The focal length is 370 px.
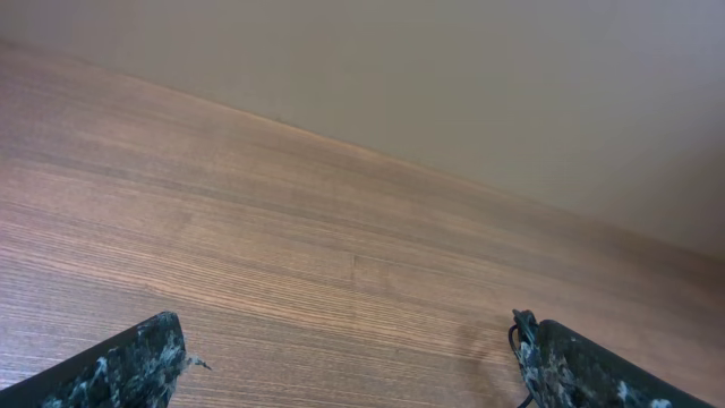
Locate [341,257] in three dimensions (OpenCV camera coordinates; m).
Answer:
(-0.022, 0.053, 0.374)

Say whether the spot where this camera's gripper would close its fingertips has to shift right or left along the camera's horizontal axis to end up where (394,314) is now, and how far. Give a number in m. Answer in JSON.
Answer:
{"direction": "right", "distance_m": 0.030}

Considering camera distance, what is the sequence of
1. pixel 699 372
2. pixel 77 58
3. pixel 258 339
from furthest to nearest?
pixel 77 58
pixel 699 372
pixel 258 339

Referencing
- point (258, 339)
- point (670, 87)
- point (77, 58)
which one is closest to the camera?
point (258, 339)

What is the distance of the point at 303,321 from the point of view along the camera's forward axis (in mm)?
296

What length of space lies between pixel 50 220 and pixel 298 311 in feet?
0.690

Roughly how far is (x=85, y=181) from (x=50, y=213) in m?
0.051

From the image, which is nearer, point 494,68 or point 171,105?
point 171,105

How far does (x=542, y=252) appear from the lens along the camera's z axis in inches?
21.35

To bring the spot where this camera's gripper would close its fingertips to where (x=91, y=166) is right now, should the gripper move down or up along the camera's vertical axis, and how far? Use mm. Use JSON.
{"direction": "up", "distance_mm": 72}

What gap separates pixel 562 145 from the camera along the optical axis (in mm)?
640

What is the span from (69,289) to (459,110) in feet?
1.782

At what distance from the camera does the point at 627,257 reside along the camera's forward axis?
0.636 metres

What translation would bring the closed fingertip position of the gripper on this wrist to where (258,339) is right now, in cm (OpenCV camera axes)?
(-7.5, 6.5, 17.4)

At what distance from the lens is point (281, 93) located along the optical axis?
22.58 inches

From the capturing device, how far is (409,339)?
31.8 centimetres

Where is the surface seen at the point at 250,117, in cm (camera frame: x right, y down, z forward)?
(-17.5, -13.7, 57.4)

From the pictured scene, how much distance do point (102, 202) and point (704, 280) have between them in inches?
37.04

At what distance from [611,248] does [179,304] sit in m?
0.686

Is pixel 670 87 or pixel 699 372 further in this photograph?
pixel 670 87

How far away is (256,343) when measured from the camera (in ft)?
0.869

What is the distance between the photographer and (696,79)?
0.581 metres

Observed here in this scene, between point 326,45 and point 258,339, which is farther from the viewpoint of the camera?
point 326,45

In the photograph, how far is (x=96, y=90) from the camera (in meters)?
0.479

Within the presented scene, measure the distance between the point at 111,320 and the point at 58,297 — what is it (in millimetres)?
39

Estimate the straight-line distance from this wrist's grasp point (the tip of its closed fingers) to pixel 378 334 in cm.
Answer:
23.0

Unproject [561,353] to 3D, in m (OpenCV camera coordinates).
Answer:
(0.045, 0.034, 0.083)
